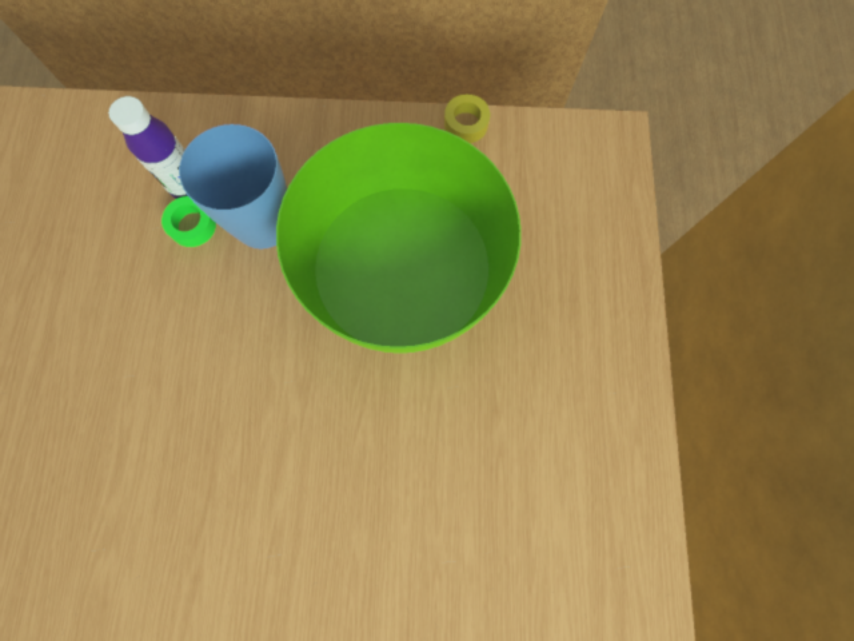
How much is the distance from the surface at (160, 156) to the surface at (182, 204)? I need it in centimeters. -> 6.7 cm.
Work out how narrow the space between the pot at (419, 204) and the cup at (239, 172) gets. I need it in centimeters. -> 1.0 cm.
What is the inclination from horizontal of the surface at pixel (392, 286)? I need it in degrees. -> 0 deg.
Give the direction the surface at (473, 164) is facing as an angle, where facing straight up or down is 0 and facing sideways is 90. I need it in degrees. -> 83 deg.
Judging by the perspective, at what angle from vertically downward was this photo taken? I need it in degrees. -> 15 deg.
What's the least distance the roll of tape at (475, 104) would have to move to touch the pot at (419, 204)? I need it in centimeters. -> 7.1 cm.
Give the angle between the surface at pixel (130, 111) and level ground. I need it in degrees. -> 0 deg.
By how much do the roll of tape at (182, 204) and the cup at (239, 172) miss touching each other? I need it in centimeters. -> 1.6 cm.
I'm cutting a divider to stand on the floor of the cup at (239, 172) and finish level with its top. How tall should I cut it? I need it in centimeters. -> 11.0 cm.
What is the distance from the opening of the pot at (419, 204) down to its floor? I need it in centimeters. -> 9.5 cm.
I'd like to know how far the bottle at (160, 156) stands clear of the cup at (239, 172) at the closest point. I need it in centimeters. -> 3.7 cm.
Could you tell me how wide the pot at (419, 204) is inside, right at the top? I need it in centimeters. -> 22.1 cm.
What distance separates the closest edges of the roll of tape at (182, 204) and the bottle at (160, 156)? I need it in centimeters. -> 0.6 cm.
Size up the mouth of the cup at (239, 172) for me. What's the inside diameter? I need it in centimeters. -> 8.7 cm.
